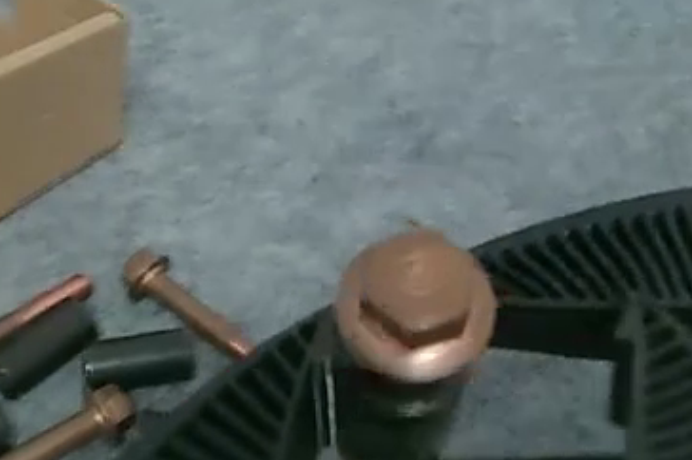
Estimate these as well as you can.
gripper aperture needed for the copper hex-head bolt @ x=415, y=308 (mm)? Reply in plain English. 22 mm wide.
